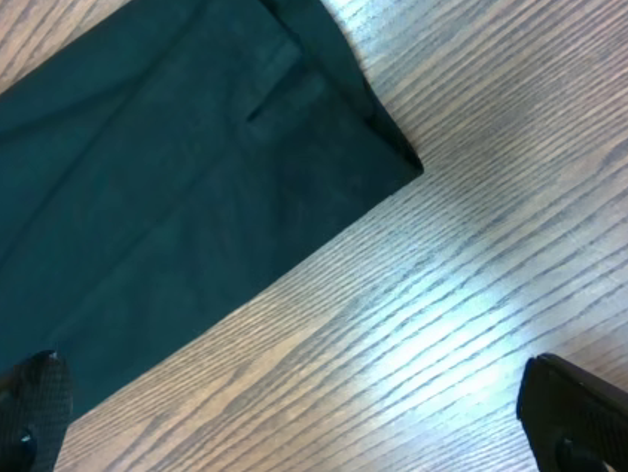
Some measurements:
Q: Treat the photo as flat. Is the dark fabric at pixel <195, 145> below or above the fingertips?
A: above
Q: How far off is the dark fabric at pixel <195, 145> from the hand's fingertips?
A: 6.9 inches
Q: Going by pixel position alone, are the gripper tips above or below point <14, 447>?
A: above
